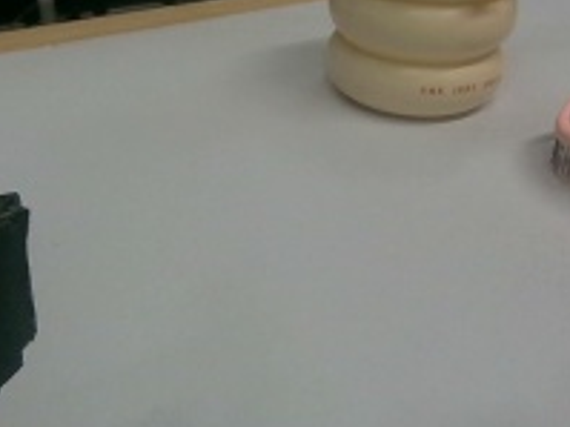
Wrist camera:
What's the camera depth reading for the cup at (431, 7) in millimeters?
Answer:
Approximately 305 mm.
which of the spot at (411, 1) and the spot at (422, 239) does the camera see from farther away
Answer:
The spot at (411, 1).
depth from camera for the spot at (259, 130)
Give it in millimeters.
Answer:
Approximately 334 mm.
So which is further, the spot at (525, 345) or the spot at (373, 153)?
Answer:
The spot at (373, 153).
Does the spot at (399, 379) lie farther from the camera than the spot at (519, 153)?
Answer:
No.
